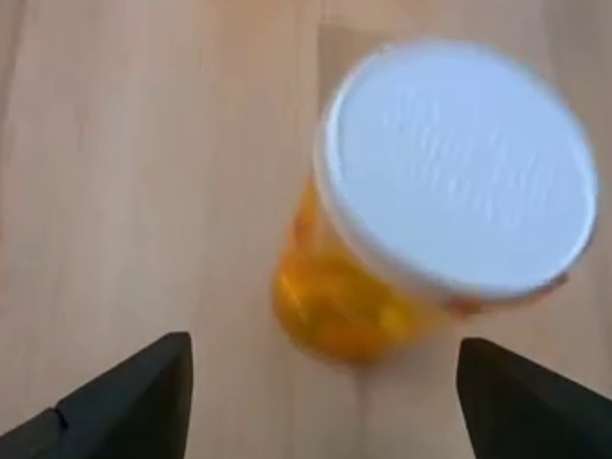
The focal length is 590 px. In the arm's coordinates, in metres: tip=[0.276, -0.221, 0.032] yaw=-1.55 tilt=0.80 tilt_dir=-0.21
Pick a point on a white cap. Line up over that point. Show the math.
White cap: at (452, 159)
Going straight down, the gripper lands at: (285, 409)
Gap right in the image ≈ 0.013 m
Gap up in the image ≈ 0.029 m
Image right, in the arm's axes = (cos(yaw), sin(yaw)) = (cos(-1.55), sin(-1.55)) = (0.021, -1.000)
Image up, in the arm's axes = (-sin(yaw), cos(yaw)) = (1.000, 0.021)
Move = gap right × image right + gap up × image up = 0.013 × (0.021, -1.000) + 0.029 × (1.000, 0.021) = (0.029, -0.012) m
Target = tip + move = (0.276, -0.221) + (0.029, -0.012) = (0.305, -0.233) m
Distance to move = √(0.029² + (-0.012)²) = 0.031 m
Lined up before the move (within 0.02 m)? 0.031 ≥ 0.02, so no
